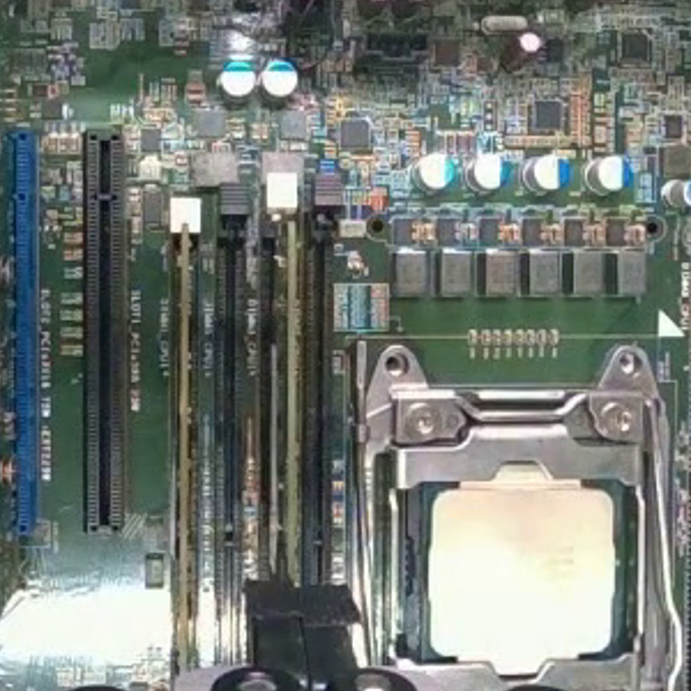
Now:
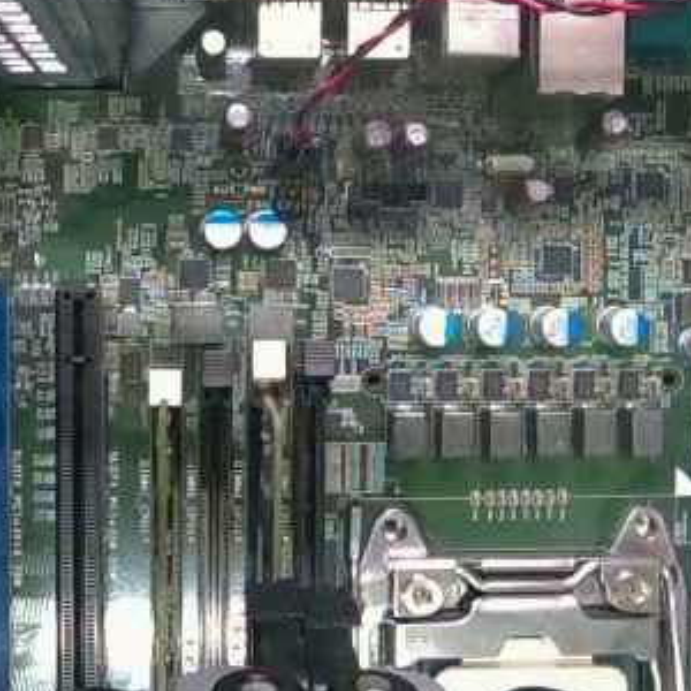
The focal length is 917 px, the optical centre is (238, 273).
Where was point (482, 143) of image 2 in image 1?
[478, 6]
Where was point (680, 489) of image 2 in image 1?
[663, 330]
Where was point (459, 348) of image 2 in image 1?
[457, 196]
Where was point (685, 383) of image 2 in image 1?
[667, 231]
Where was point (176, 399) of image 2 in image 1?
[196, 229]
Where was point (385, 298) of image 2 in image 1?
[389, 149]
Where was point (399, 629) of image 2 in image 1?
[400, 455]
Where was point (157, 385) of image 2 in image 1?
[179, 213]
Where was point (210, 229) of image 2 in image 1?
[227, 78]
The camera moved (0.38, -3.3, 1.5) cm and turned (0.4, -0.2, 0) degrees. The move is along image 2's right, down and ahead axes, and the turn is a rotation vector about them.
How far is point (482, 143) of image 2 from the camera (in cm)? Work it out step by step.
Match in image 1: (478, 6)
Lens distortion: small
With the camera's turn undone = (478, 6) rotated by (-0.4, 0.2, 0) degrees = (481, 13)
Disparity in y = 13 - 143 = -130 px
Pixels from centre = 13 - 273 = -260 px
Depth = (focal length * move down - pixels from centre * move ahead) / disparity = (917 * (-3.3) - (-260) * 1.5) / (-130) = (-3026.1 - (-390)) / (-130) = -2636.1 / (-130) = 20.3 cm
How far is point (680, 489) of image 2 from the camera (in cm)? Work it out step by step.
Match in image 1: (663, 330)
Lens distortion: small
With the camera's turn undone = (663, 330) rotated by (-0.4, 0.2, 0) degrees = (667, 337)
Disparity in y = 337 - 489 = -152 px
Pixels from centre = 337 - 273 = 64 px
Depth = (focal length * move down - pixels from centre * move ahead) / disparity = (917 * (-3.3) - 64 * 1.5) / (-152) = (-3026.1 - 96) / (-152) = -3122.1 / (-152) = 20.5 cm
